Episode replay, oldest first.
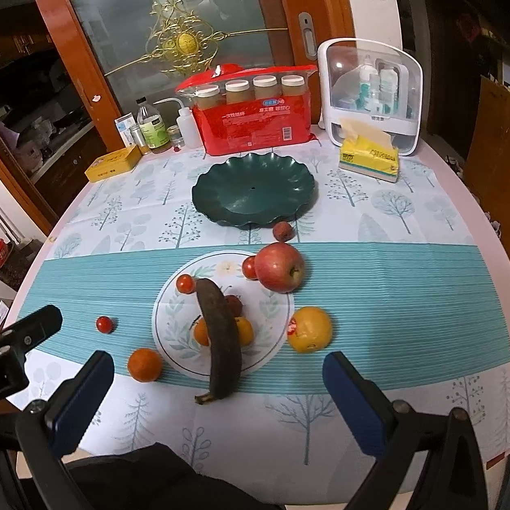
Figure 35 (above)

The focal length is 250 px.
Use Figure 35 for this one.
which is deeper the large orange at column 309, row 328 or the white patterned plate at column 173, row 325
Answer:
The white patterned plate is the farther one.
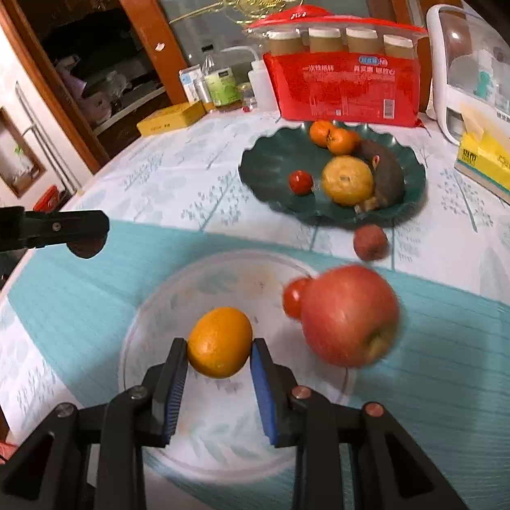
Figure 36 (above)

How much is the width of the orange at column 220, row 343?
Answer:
That'd be about 0.029 metres.
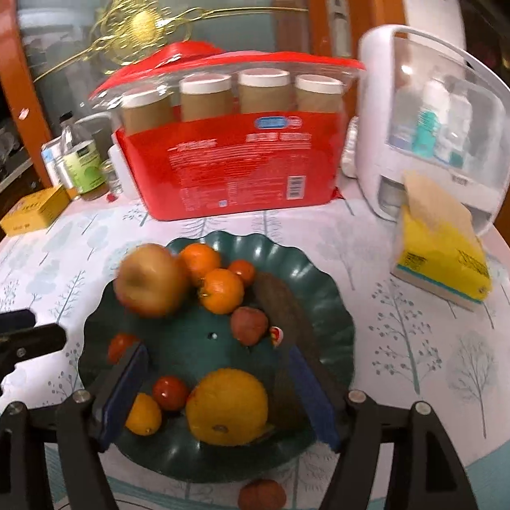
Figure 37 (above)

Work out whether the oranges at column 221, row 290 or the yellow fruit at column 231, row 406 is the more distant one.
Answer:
Looks like the oranges.
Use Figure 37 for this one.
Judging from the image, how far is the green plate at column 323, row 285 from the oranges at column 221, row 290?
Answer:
My estimate is 0.095 metres.
